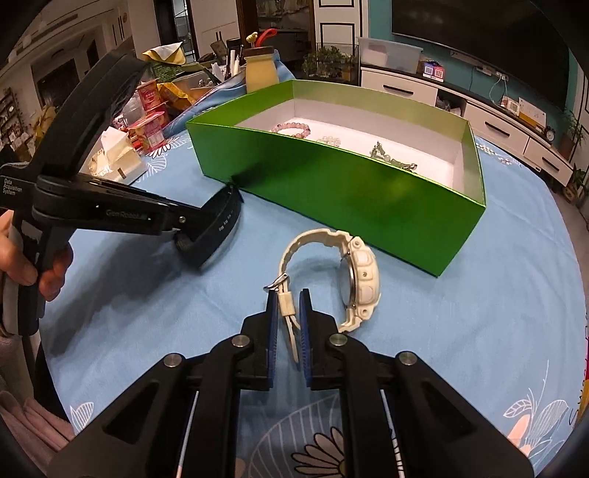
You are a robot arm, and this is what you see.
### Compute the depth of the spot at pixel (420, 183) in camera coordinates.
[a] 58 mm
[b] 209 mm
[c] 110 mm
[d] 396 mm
c

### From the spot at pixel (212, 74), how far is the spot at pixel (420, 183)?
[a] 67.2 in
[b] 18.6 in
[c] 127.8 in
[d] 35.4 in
b

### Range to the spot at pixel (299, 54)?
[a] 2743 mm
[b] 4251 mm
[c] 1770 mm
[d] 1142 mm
a

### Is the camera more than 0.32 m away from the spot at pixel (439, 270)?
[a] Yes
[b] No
b

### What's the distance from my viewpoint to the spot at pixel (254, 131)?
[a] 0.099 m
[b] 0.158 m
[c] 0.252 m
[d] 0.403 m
b

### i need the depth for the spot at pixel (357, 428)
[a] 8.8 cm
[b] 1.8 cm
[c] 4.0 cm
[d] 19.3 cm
c

